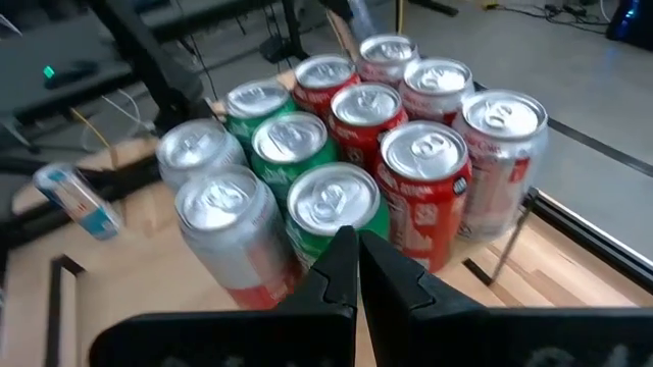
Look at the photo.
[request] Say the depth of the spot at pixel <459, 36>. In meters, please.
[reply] around 2.679 m
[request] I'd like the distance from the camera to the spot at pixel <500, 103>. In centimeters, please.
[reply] around 22.9 cm
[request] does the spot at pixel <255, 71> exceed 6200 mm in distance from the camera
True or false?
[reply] false
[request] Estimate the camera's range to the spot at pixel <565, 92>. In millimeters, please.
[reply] around 2019 mm
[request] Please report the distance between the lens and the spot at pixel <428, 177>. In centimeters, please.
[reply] around 19.8 cm
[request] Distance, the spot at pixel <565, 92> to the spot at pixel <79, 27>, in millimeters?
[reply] around 2465 mm
